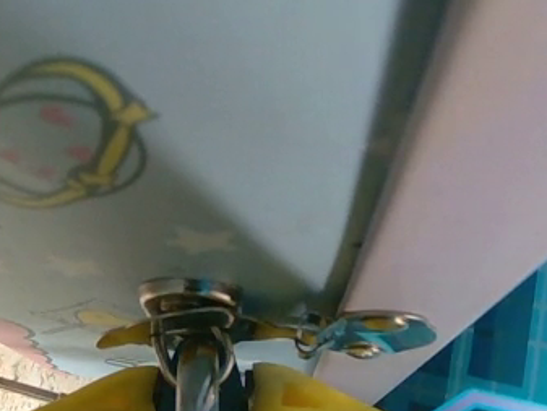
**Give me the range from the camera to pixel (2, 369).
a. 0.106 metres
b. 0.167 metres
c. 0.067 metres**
b

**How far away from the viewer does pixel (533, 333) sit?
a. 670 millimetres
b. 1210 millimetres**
a

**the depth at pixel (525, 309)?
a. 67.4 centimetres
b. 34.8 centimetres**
a

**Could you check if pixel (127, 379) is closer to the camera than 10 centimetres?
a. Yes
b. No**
a

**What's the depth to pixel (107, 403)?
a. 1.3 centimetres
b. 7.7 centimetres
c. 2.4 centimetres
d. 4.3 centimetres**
b

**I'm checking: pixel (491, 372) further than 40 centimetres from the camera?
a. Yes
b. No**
a

